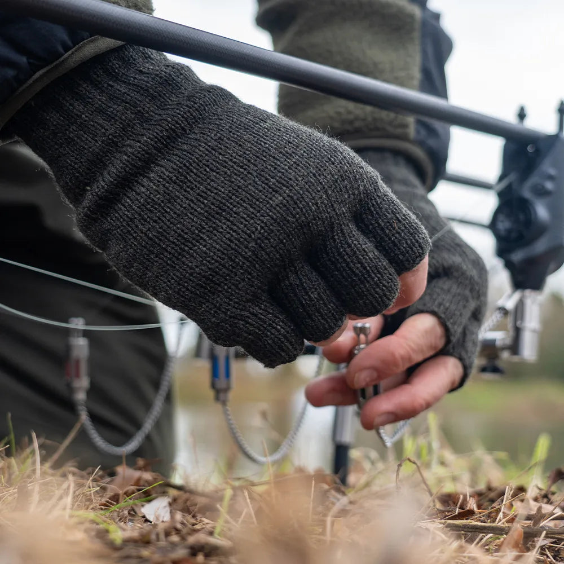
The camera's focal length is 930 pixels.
For the dark grey knitted glove at (221, 202), the width is 9.3 centimetres.
The object referred to as the metal clip at (357, 349) is roughly 4.6 centimetres long.
The braided cable sleeve at (149, 415) is at a depth of 69.0 centimetres.
The dark grey knitted glove at (221, 202) sits 40.0 centimetres from the camera.
